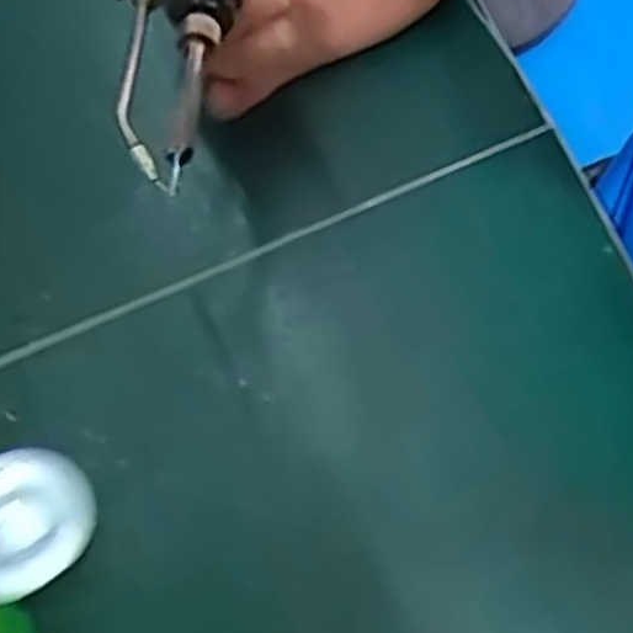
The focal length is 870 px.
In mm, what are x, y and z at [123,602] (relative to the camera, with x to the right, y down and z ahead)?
(-68, 103, 313)

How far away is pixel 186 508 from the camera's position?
326 mm

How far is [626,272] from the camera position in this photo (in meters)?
0.341

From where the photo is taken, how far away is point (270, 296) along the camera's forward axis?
1.125 ft

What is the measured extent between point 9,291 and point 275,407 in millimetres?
111

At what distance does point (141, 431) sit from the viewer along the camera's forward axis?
0.330 m

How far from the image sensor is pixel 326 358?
34.1 centimetres

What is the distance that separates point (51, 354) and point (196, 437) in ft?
0.211

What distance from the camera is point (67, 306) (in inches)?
13.55

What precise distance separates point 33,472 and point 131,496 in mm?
38

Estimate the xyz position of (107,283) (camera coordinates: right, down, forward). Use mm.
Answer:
(-80, -11, 349)

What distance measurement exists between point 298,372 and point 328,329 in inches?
0.80

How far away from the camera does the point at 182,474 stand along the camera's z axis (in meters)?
0.327

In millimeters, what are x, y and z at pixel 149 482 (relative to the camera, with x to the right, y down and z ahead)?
(-61, 62, 325)

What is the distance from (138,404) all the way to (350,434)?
3.21 inches

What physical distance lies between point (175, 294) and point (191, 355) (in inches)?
1.02

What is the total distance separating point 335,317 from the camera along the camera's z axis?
34.2 cm

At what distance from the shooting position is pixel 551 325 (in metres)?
0.347
